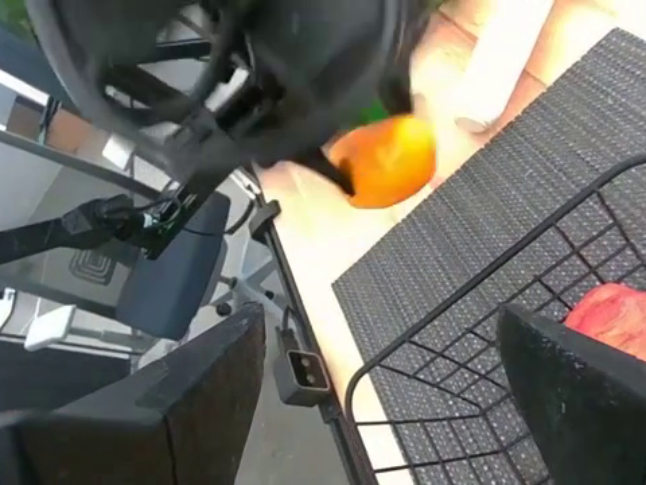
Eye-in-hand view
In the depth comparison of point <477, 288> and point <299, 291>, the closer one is point <477, 288>.
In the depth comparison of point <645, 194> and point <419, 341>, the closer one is point <645, 194>.
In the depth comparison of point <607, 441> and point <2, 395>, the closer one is point <607, 441>.
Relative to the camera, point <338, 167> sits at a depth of 263 millimetres.
